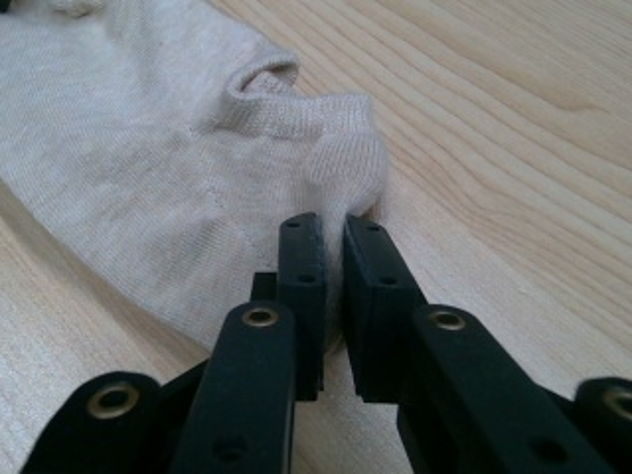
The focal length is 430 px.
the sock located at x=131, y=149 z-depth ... 111 mm.
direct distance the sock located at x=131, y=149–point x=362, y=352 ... 79 mm.
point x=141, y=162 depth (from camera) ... 109 mm.
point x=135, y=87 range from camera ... 130 mm.
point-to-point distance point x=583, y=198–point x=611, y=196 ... 10 mm.
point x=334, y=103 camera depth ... 129 mm.
